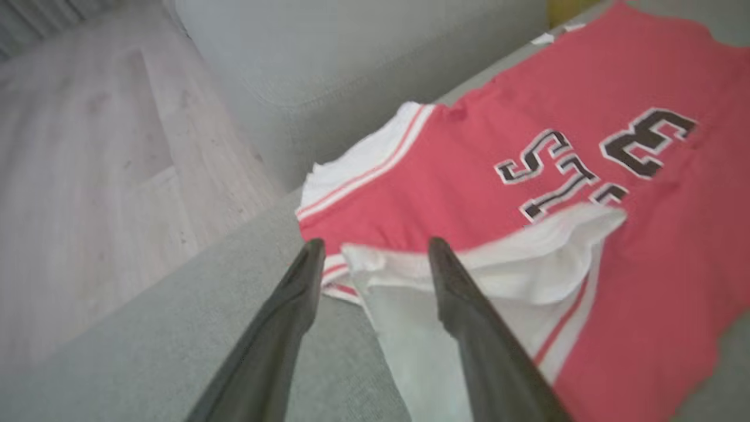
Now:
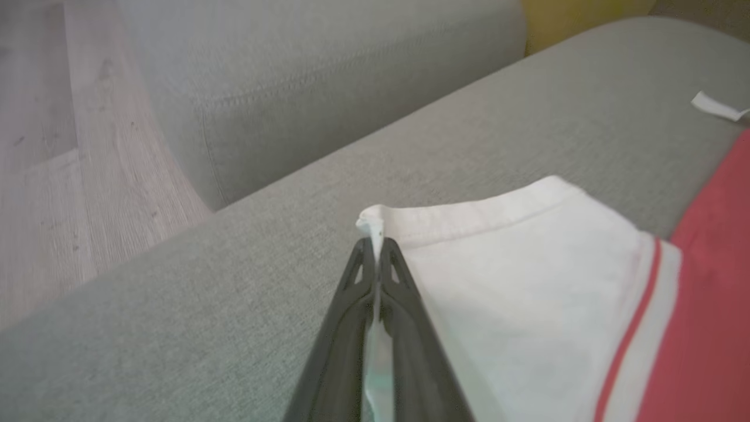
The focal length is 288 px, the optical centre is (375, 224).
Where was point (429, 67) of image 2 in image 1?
[461, 55]
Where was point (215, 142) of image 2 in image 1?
[298, 137]
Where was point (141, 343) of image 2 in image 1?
[292, 243]
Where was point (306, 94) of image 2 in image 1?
[362, 92]
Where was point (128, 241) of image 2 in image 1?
[223, 233]
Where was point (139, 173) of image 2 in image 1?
[224, 180]
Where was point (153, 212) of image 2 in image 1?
[239, 209]
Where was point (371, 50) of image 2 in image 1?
[410, 49]
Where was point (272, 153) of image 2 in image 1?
[339, 142]
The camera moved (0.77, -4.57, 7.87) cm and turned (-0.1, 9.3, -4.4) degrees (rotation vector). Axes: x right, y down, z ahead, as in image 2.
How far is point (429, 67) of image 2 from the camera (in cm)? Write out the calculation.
Same point in image 1: (461, 55)
Lens distortion: small
With the camera's turn undone = (461, 55) rotated by (0.1, -9.3, 4.4) degrees = (424, 66)
Shift in x = 424 - 429 = -5 px, too small to triangulate
Estimated depth ≈ 38.2 cm
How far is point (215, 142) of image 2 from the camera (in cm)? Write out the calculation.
Same point in image 1: (298, 137)
Lens distortion: small
With the camera's turn undone = (298, 137) rotated by (0.1, -9.3, 4.4) degrees = (253, 124)
Shift in x = 253 - 215 = 38 px
Pixels from centre = 253 - 375 = -122 px
Depth = (focal length · move right - pixels from centre · move ahead) / shift = (288 · 0.77 - (-122) · 7.87) / 38 = (221.76 - (-960.14)) / 38 = 1181.9 / 38 = 31.1 cm
